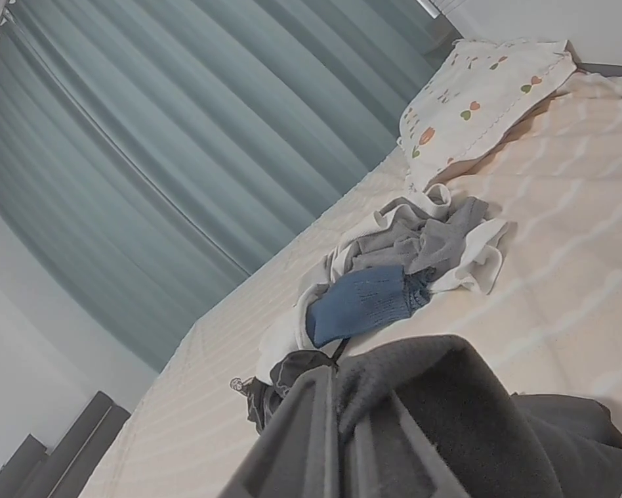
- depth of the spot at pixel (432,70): 1.350m
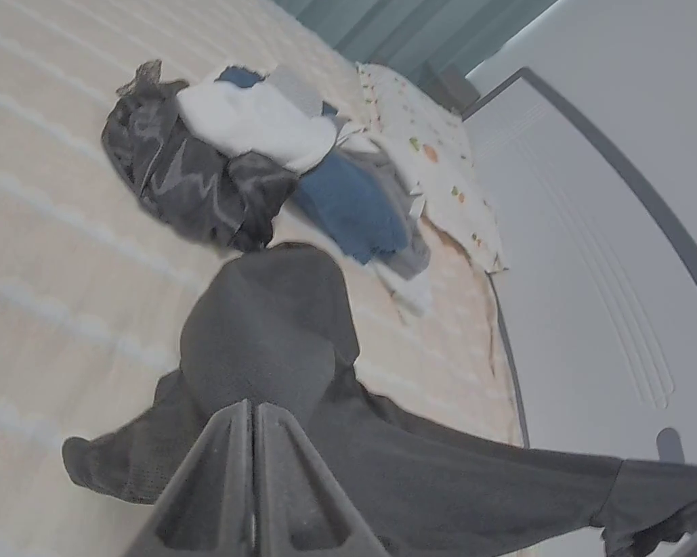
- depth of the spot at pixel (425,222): 0.773m
